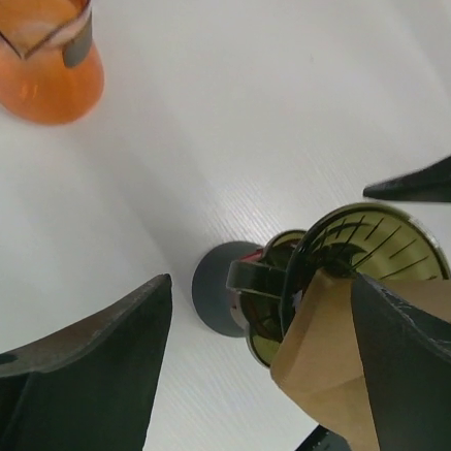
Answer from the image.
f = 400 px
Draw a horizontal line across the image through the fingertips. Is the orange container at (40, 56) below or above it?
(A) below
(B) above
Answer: (B) above
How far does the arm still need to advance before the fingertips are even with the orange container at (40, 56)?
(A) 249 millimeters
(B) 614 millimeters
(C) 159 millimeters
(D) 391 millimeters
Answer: (C) 159 millimeters
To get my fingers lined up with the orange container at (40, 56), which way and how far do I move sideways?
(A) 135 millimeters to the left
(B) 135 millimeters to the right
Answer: (A) 135 millimeters to the left
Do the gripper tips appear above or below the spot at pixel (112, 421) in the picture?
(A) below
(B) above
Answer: (B) above
